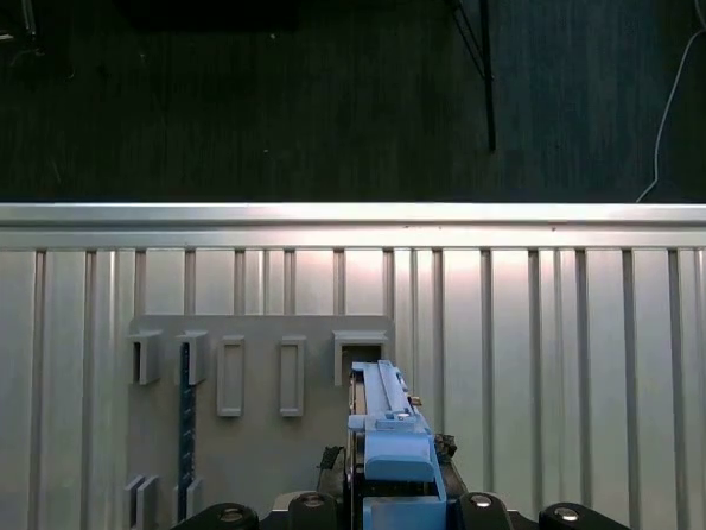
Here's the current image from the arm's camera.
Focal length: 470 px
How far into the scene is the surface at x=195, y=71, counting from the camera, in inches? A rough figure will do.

48

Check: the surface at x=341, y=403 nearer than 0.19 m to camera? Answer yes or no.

no

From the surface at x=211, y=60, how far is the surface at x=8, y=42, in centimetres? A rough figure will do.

44

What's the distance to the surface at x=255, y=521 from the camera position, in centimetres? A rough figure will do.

10

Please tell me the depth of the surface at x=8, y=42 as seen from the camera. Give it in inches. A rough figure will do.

42

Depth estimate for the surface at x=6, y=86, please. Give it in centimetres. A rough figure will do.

122

